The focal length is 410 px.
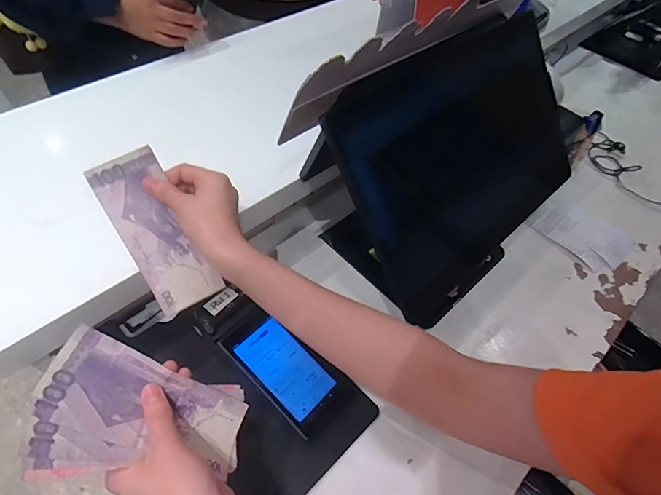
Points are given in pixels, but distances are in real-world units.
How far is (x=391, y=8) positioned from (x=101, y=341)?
722 millimetres

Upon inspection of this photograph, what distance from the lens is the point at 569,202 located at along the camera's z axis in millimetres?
742

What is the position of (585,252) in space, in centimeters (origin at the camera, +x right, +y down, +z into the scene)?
(42.0, 0.8, 68.0)

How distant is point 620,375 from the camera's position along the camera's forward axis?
26.7cm

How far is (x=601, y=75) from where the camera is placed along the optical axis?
111.9cm

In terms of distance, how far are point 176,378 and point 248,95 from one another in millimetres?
539

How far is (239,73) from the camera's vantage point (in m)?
0.702

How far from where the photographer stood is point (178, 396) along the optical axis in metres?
0.339

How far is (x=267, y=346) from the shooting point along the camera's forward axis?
493mm

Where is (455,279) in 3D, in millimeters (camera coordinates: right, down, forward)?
(186, 47, 611)

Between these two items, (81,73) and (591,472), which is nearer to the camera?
(591,472)

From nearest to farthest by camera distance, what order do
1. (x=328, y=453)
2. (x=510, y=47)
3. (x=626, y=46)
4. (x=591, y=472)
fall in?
(x=591, y=472) → (x=328, y=453) → (x=510, y=47) → (x=626, y=46)

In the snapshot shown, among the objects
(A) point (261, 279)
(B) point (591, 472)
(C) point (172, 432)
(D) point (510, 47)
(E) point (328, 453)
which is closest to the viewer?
(B) point (591, 472)

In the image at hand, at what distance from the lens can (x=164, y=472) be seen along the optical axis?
0.937 ft

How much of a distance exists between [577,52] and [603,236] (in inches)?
30.56

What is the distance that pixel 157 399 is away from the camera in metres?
0.322

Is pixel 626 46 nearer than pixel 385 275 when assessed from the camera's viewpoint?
No

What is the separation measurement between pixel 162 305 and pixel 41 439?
0.135 meters

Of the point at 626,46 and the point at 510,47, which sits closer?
the point at 510,47

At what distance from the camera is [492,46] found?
1.744ft

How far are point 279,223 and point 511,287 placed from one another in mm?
372

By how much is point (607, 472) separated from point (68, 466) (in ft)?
1.122

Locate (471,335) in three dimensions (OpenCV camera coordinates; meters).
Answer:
(0.197, 0.123, 0.577)
